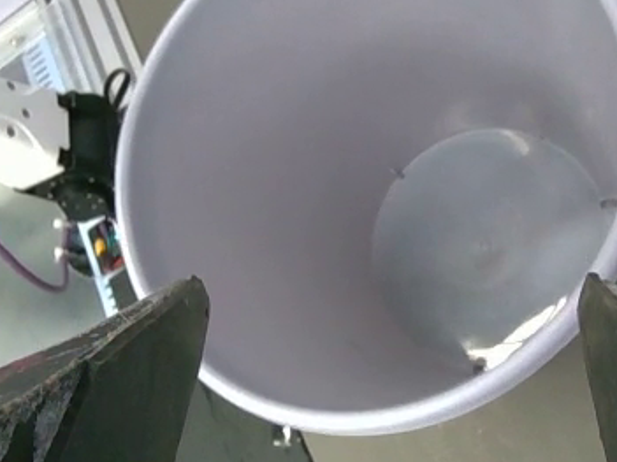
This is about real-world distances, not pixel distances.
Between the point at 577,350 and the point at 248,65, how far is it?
30.4 cm

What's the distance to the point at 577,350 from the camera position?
48.2 cm

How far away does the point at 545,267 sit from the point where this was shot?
50.3 cm

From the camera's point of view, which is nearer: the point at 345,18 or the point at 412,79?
the point at 345,18

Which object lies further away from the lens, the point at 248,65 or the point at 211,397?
the point at 211,397

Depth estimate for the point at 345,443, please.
54.9 cm

